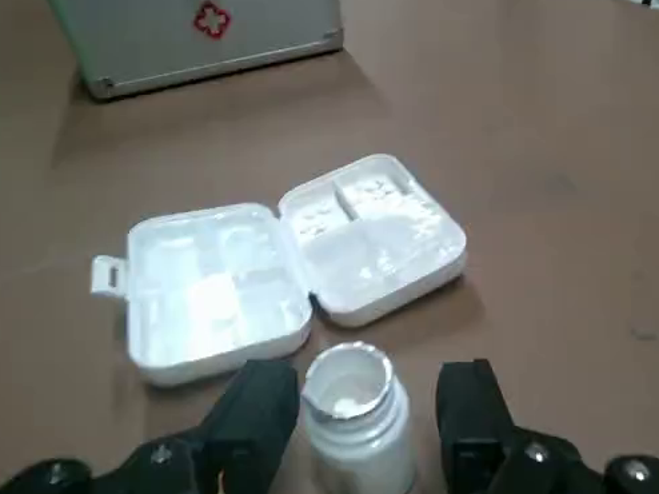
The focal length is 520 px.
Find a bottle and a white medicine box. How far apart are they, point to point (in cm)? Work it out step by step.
Bottle: at (356, 409), depth ≈ 14.5 cm
White medicine box: at (216, 285), depth ≈ 24.9 cm
Difference across the image ≈ 7.9 cm
Depth difference = 24.9 - 14.5 = 10.4 cm
Straight-line distance = sqrt(difference across the image^2 + depth difference^2) = sqrt(7.9^2 + 10.4^2) = 13.1 cm
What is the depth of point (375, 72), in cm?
48.7
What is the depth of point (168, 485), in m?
0.09
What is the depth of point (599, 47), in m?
0.49
